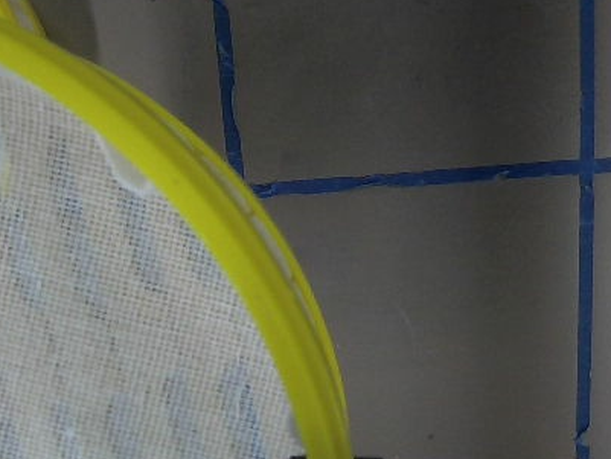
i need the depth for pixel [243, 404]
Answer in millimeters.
197 mm
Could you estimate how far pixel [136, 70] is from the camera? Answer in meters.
0.453 m
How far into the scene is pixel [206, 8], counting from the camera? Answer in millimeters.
449 mm
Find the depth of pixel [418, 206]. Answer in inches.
18.9 in
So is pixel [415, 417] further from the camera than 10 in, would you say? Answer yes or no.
yes
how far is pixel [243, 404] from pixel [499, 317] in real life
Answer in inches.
13.2 in
